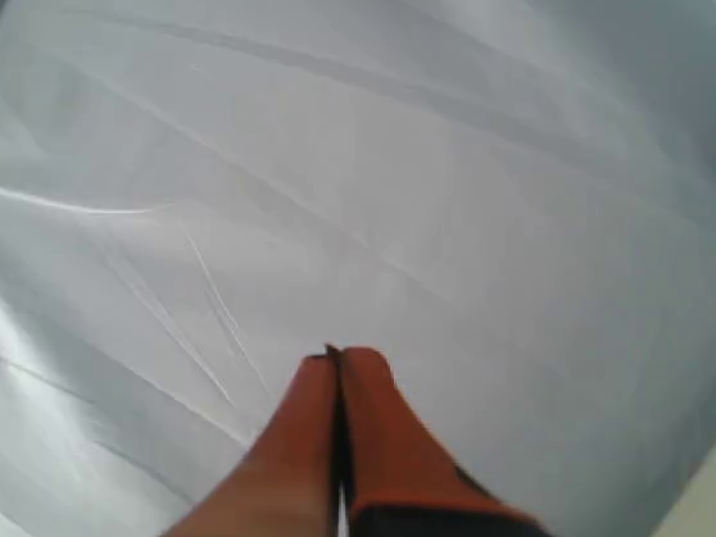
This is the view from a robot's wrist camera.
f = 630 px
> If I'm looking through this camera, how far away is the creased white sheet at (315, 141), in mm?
around 735 millimeters
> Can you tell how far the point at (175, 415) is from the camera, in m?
around 0.761 meters
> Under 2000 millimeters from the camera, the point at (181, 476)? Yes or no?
yes
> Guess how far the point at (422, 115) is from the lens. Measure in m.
around 0.725 meters
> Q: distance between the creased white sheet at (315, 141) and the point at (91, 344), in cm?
around 36.3 centimeters
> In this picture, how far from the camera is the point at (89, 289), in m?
around 0.761 meters
